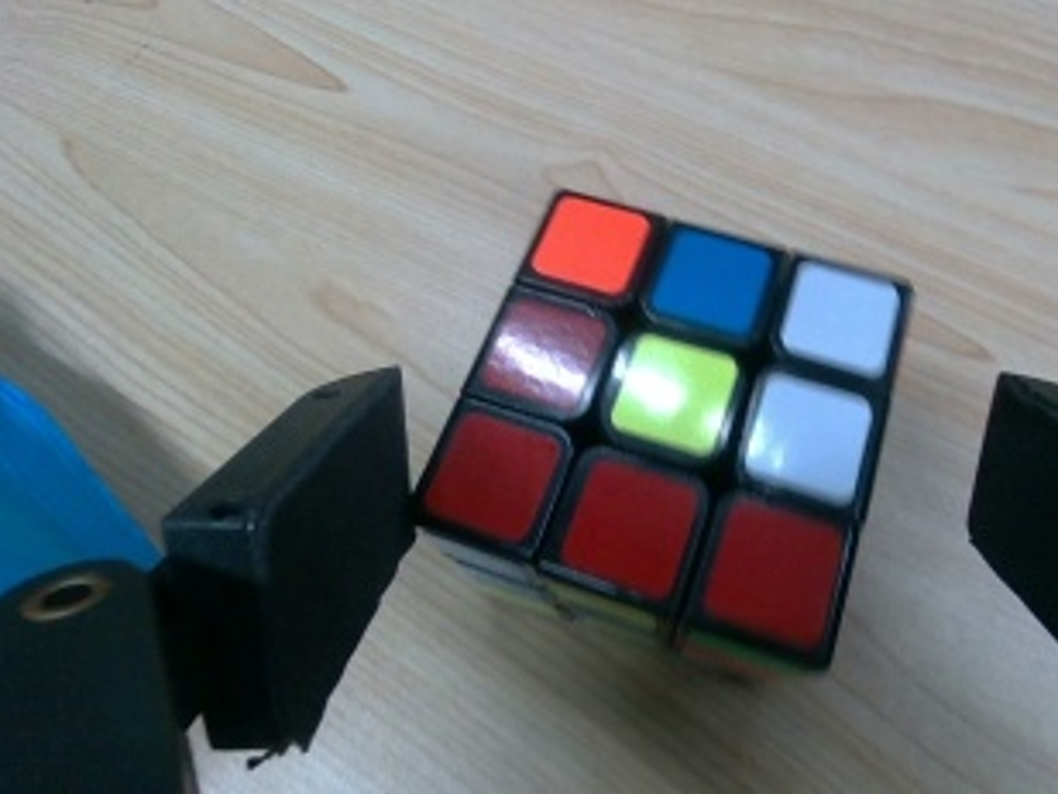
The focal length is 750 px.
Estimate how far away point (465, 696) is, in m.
0.139
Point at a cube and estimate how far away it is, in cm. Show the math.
Pixel: (671, 434)
Edge pixels: (469, 377), (868, 491)
Apparent size = sqrt((868 - 469)^2 + (491 - 377)^2) = 415 px
Real size ≈ 5.8 cm
Depth = focal length * real size / apparent size = 750 * 5.8 / 415 = 10.5 cm
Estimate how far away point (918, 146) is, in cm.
18.6
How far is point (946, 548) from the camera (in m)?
0.146
